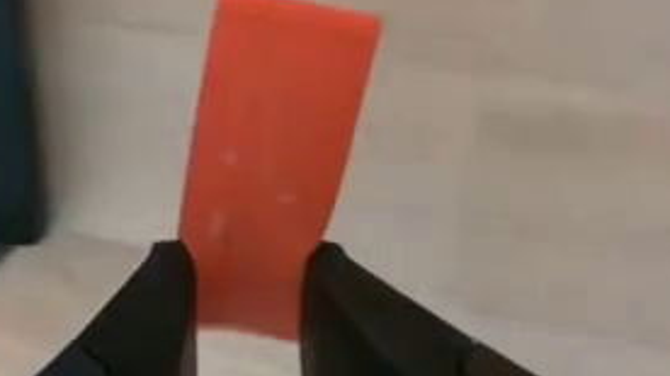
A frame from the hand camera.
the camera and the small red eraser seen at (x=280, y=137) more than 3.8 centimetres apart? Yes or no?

Yes.

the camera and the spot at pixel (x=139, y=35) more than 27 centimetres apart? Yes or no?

No.

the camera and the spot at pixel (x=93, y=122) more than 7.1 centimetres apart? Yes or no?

Yes.

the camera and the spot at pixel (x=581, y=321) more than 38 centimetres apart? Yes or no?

No.

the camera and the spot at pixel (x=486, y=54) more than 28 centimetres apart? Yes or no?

No.

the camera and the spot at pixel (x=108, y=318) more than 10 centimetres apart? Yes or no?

No.

